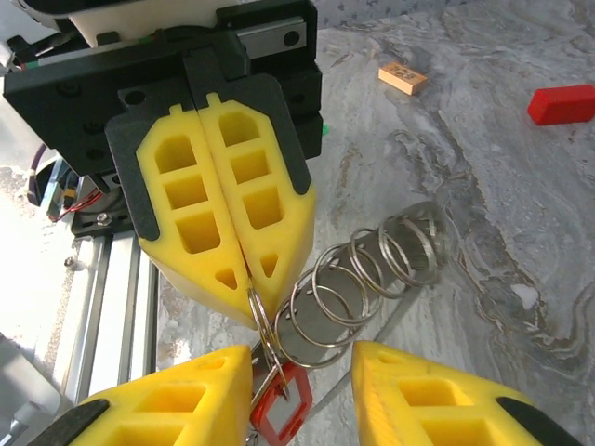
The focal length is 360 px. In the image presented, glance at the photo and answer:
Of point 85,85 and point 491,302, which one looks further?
point 491,302

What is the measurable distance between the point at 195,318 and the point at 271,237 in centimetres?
22.0

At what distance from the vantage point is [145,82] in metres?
0.113

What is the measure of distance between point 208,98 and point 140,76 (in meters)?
0.025

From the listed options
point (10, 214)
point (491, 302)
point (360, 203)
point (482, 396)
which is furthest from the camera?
point (10, 214)

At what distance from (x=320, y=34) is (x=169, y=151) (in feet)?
1.897

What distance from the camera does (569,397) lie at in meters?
0.237

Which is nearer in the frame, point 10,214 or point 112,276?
point 112,276

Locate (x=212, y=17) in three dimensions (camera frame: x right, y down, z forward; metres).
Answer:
(-0.030, -0.073, 0.127)

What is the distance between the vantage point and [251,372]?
0.293ft

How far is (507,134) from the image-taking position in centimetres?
40.5

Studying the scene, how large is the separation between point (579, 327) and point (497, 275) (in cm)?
6.3

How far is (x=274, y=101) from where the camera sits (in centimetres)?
10.9

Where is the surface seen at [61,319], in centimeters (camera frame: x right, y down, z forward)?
(-20.0, 8.1, 30.3)

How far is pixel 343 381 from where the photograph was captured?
25.0cm

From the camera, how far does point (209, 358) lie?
0.082 metres

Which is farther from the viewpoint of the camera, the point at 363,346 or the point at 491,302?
the point at 491,302

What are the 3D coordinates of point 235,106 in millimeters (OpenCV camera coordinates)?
(-18, -34, 106)

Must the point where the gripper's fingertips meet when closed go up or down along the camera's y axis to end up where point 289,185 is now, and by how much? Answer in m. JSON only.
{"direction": "up", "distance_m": 0.046}

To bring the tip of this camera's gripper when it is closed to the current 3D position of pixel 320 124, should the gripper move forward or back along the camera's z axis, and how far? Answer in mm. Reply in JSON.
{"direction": "forward", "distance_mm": 67}

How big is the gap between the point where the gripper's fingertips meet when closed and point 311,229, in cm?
3.7

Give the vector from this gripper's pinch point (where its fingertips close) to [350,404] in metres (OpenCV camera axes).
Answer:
(0.034, 0.087, 0.151)

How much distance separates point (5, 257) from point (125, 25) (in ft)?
1.121

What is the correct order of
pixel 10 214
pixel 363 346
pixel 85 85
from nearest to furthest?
1. pixel 363 346
2. pixel 85 85
3. pixel 10 214

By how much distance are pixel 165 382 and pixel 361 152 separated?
0.364 meters

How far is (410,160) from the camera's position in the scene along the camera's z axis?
15.38 inches

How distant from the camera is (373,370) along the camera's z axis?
7.4cm
